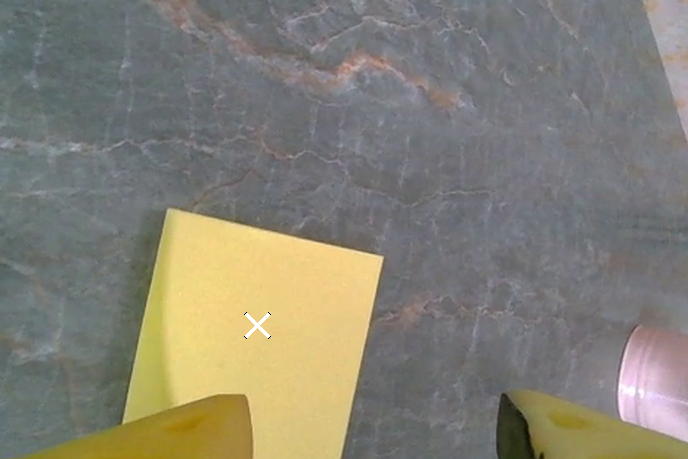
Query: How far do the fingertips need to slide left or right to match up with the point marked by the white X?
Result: 40 mm left
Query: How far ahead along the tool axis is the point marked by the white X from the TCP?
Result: 90 mm
